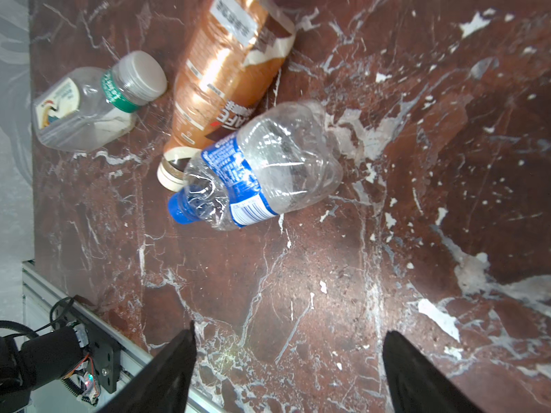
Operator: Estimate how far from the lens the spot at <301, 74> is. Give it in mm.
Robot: 177 millimetres
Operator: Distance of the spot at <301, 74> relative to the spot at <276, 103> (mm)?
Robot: 28 millimetres
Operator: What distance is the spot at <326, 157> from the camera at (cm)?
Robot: 13.4 centimetres
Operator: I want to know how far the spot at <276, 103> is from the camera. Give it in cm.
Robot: 19.1 centimetres
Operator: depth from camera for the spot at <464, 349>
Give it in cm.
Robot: 13.0 centimetres
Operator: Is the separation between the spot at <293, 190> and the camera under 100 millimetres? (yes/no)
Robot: No
